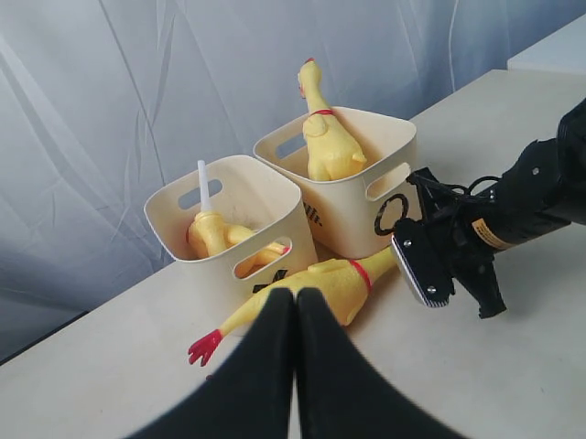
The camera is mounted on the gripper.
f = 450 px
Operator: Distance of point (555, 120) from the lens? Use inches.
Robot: About 31.9 inches.
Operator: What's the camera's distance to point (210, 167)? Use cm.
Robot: I'd say 72.7 centimetres.
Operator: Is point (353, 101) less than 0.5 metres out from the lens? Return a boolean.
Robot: False
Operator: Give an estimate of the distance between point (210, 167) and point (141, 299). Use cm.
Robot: Best guess: 23.7 centimetres.
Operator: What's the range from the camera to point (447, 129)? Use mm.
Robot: Approximately 901 millimetres.
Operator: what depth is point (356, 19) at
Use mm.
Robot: That's 947 millimetres.
